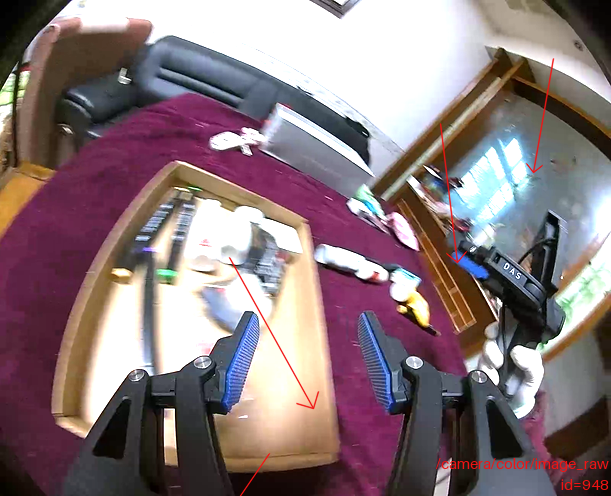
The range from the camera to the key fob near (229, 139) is 418 mm.
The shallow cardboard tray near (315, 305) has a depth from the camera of 245 mm.
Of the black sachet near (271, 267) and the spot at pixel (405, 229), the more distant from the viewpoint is the spot at pixel (405, 229).
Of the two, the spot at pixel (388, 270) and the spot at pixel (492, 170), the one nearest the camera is the spot at pixel (388, 270).
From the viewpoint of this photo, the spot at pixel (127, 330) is 140 mm away.
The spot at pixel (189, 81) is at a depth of 1002 mm.
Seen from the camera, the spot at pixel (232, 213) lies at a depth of 309 mm.
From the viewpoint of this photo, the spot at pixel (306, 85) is 1415 mm away.
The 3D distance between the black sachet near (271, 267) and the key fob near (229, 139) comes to 336 mm.
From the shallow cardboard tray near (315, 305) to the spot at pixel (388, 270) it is 307 mm.
